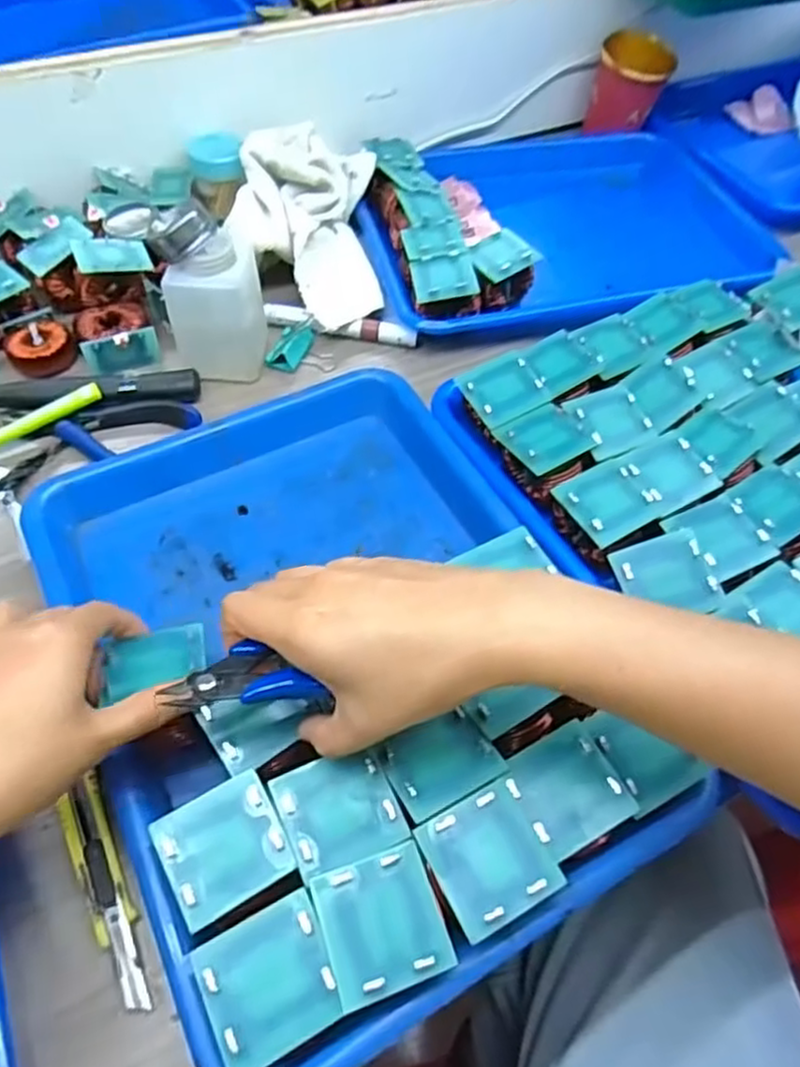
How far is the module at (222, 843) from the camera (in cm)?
28.0
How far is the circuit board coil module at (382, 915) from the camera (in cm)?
26.5
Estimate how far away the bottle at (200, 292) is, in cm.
46.3
